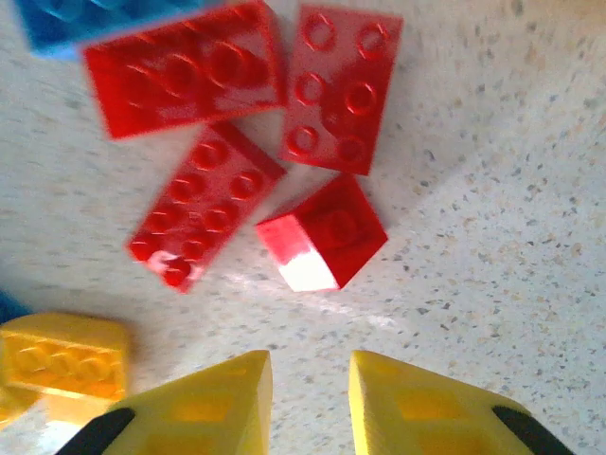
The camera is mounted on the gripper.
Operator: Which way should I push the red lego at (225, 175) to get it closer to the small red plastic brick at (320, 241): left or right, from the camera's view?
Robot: right
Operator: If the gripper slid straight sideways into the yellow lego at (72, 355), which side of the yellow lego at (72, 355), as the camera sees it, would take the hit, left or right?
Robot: right
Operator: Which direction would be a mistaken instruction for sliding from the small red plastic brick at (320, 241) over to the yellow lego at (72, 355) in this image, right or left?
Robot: right
